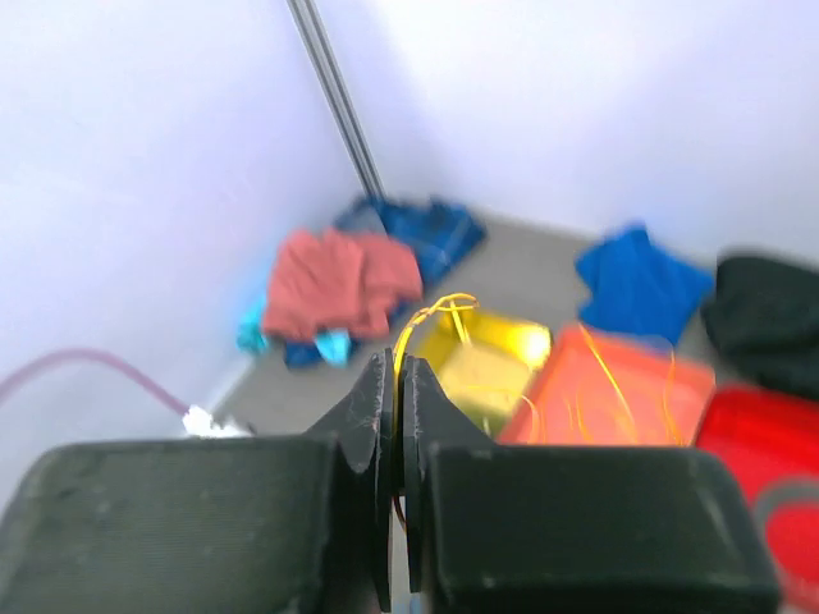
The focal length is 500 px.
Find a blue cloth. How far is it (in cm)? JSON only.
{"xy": [646, 293], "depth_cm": 67.6}
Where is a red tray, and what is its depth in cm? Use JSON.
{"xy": [763, 431], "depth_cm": 55.9}
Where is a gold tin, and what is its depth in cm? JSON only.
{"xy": [484, 374], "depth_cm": 70.7}
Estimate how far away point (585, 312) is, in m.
0.712
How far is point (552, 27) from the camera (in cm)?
61.3
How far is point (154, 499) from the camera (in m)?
0.032
